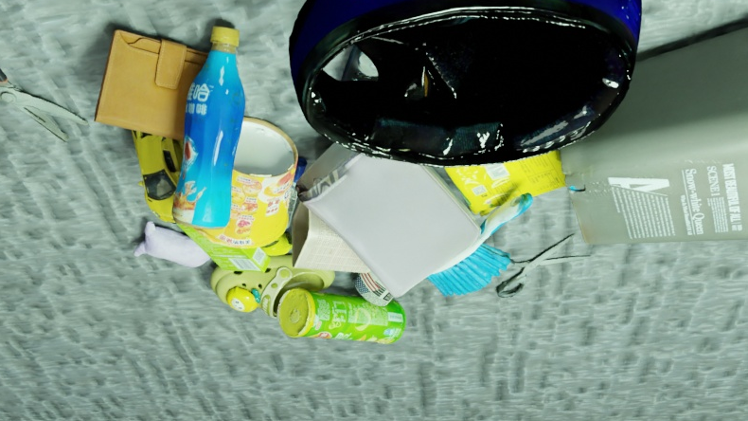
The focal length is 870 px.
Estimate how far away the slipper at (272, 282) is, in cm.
130.2
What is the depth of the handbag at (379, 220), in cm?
107.9
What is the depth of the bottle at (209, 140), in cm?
95.7
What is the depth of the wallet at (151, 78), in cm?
97.5
